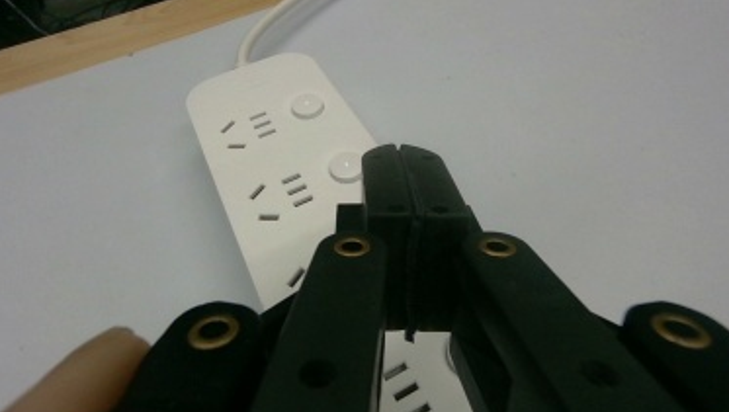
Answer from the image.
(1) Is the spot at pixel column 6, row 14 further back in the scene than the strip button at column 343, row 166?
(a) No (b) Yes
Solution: b
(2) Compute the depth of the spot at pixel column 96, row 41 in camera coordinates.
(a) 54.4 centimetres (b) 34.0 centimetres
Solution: b
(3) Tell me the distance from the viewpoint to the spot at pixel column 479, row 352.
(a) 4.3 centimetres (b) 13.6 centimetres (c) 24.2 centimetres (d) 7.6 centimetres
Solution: d
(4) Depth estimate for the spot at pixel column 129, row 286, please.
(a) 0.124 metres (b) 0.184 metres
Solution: b
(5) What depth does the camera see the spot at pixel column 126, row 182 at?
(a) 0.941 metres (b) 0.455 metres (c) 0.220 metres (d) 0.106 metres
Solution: c
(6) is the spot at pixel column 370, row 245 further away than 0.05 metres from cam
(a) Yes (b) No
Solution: a
